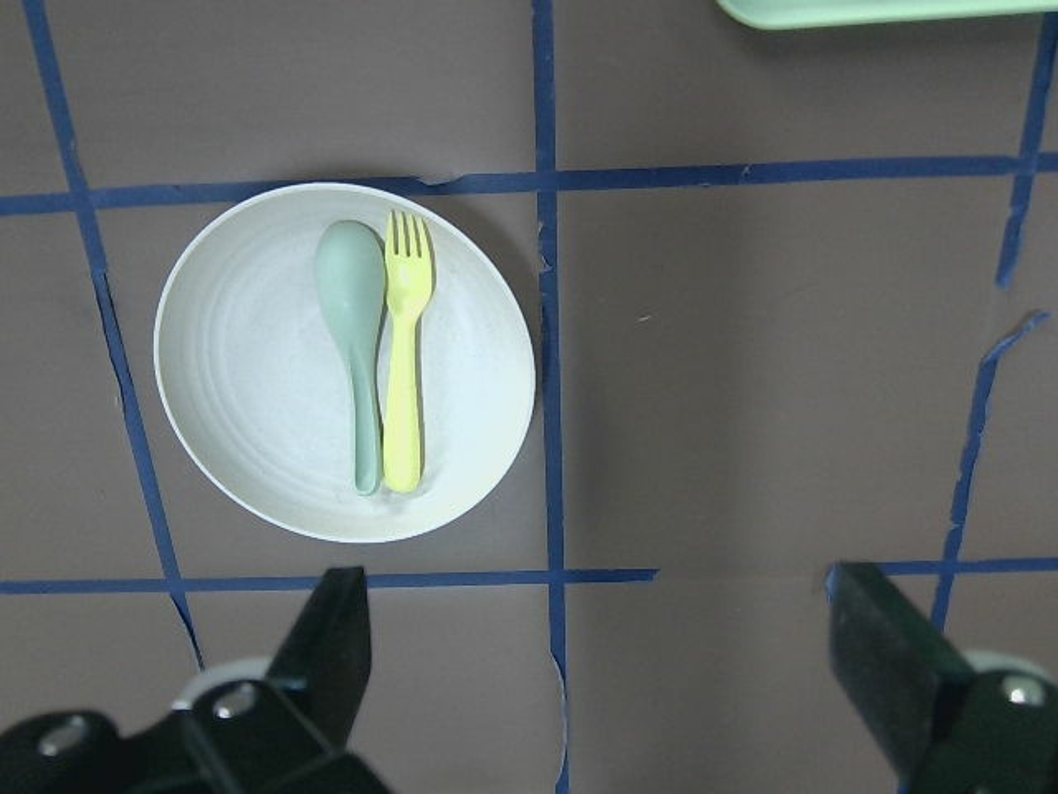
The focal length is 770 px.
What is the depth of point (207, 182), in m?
0.392
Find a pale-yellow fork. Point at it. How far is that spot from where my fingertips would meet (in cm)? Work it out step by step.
Where the fingertips would meet: at (598, 582), depth ≈ 15.9 cm
Pale-yellow fork: at (404, 363), depth ≈ 41.4 cm
Forward = object depth − fingertip depth = 41.4 − 15.9 = 25.5 cm
Right of the fingertips ≈ -8.5 cm
Down from the fingertips ≈ -5.5 cm
Total distance = √(forward² + right² + down²) = √(25.5² + (-8.5)² + (-5.5)²) = 27.4 cm
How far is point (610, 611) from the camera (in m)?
0.483
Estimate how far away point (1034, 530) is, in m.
0.457
